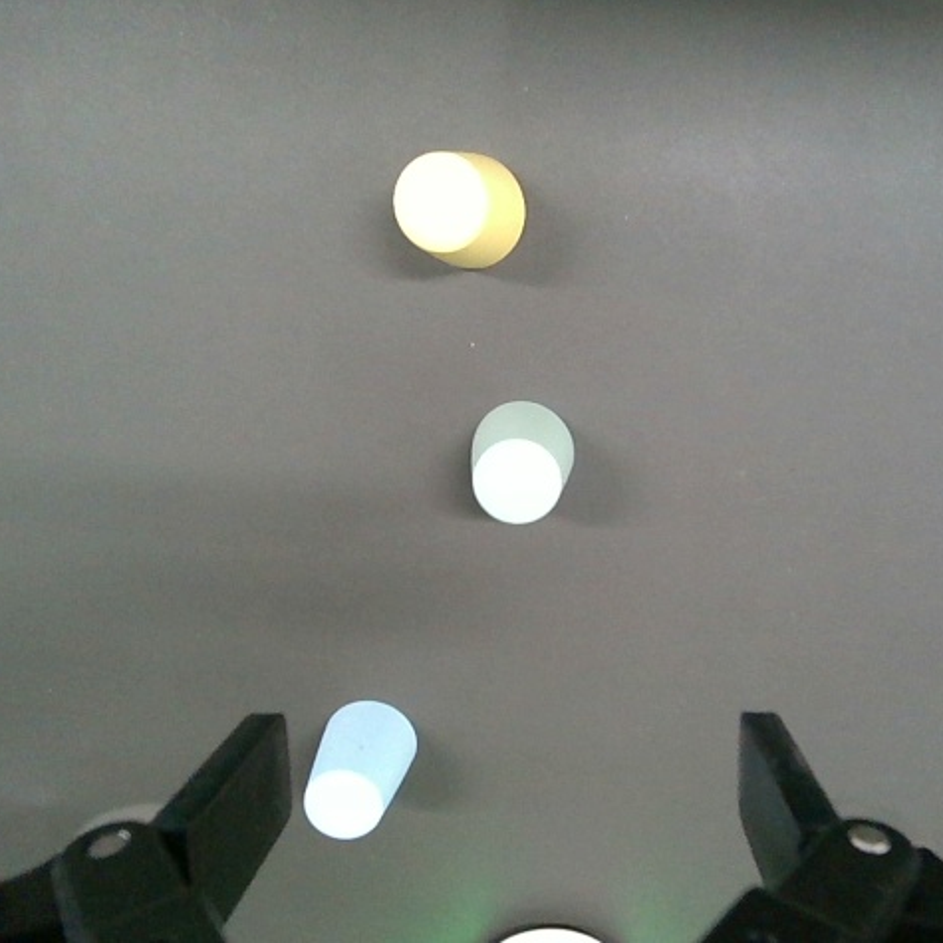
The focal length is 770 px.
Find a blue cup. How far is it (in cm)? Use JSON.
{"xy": [360, 771], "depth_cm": 54.9}
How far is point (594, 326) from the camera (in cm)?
54.7
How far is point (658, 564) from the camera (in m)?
0.589
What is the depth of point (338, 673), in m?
0.613
